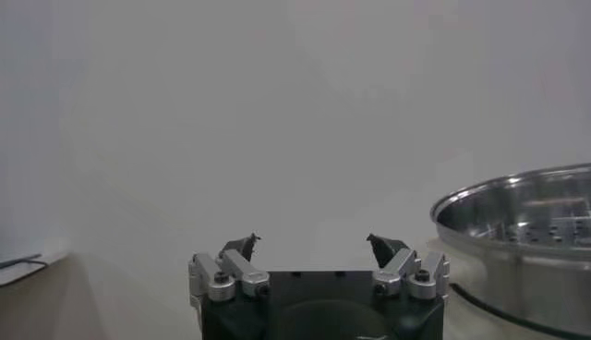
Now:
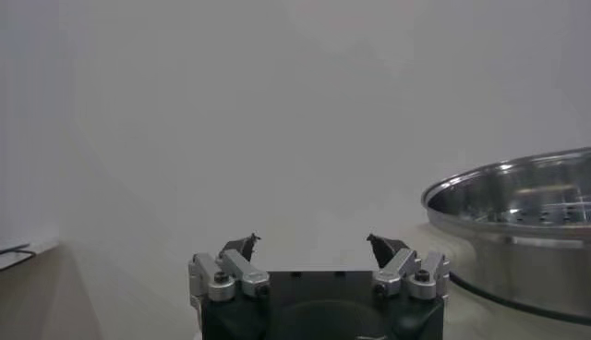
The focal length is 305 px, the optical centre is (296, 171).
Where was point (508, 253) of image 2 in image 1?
[518, 272]
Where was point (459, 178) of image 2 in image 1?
[467, 192]
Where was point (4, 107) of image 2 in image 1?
[18, 119]
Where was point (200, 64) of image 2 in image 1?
[209, 76]
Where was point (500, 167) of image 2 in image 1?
[508, 181]
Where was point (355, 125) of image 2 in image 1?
[361, 136]
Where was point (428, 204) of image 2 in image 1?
[438, 219]
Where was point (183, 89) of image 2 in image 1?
[192, 101]
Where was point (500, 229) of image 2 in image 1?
[510, 248]
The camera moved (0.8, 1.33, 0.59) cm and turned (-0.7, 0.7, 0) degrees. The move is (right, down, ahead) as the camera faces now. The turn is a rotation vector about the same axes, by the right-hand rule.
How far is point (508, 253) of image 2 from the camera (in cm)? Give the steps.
Match in image 1: (518, 272)
Lens distortion: small
Without the rotation = (518, 272) rotated by (0.7, -0.7, 0) degrees = (511, 267)
Disparity in y = 267 - 253 = 14 px
Pixels from centre = 267 - 171 = 96 px
Depth = (focal length * move down - pixels from centre * move ahead) / disparity = (305 * 1.33 - 96 * 0.59) / 14 = (405.65 - 56.64) / 14 = 349.01 / 14 = 24.9 cm
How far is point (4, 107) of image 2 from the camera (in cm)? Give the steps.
Match in image 1: (18, 119)
Lens distortion: small
Without the rotation = (18, 119) rotated by (0.7, -0.7, 0) degrees = (10, 115)
Disparity in y = 115 - 107 = 8 px, too small to triangulate
Depth by eye: about 57.5 cm
